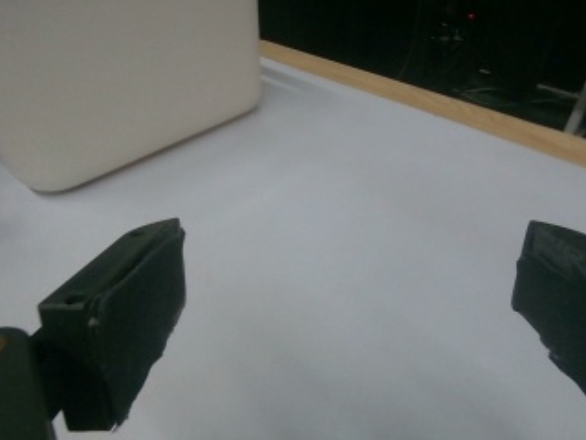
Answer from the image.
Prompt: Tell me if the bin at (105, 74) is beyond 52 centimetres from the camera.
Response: no

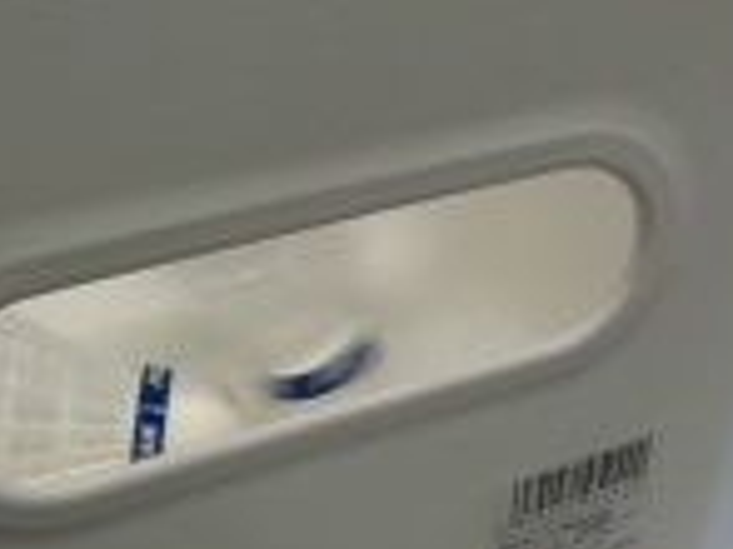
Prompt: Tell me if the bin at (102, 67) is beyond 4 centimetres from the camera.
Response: yes

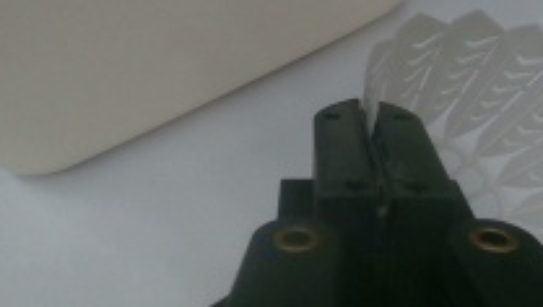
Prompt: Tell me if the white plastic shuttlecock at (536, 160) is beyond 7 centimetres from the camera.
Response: yes

